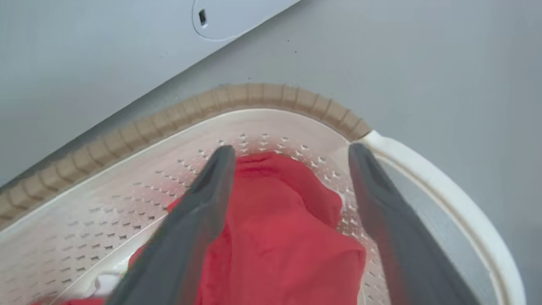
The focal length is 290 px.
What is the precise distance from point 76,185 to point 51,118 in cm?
9.4

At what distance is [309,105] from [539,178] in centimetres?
33.2

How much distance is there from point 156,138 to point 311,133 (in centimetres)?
8.0

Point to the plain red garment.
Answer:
[277, 261]

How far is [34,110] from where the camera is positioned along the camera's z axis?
7.56 inches

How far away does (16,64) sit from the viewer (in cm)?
15.0

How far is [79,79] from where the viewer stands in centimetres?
19.0

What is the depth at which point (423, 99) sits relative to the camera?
1.018 ft

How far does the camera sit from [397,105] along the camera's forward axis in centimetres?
30.8

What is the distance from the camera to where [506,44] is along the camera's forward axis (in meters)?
0.32

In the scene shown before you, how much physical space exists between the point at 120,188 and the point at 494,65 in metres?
0.40

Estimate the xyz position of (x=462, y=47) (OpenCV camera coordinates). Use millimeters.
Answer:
(228, -124, 319)

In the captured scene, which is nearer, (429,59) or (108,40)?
(108,40)

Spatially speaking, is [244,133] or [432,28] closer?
[244,133]

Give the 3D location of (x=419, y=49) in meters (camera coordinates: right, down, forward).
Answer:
(0.172, -0.120, 0.317)

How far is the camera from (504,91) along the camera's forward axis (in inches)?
12.38

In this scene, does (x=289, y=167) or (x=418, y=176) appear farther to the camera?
(x=289, y=167)

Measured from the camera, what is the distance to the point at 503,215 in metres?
0.30
